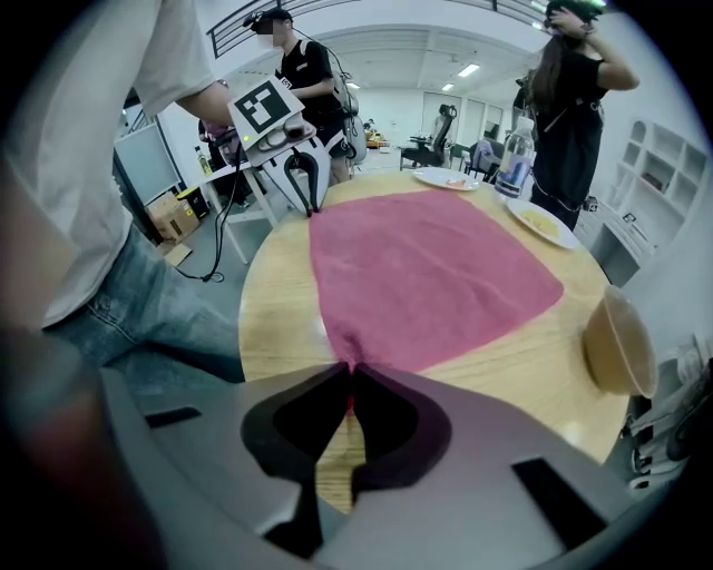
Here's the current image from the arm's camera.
From where the camera is, is the point at (455,325) the more distant one compared to the point at (491,245)? Yes or no?
no

Can you see whether the point at (464,346) or the point at (284,236) is farther from the camera?
the point at (284,236)

Which of these is closer to the viewer: the point at (302,144) or the point at (206,239)?
the point at (302,144)

What's the depth of the point at (469,363) in this frame in mm?
about 101 mm

how far away is the point at (284,236) from the point at (206,239)
I need it in mm.
about 2609 mm

If you measured straight from the point at (464,346) to the point at (302,144) with a ruler, what would you get in mm?
about 309 mm

I'd like to know the distance between the point at (455,325) and the point at (469,363). I need it in mm.
about 32 mm

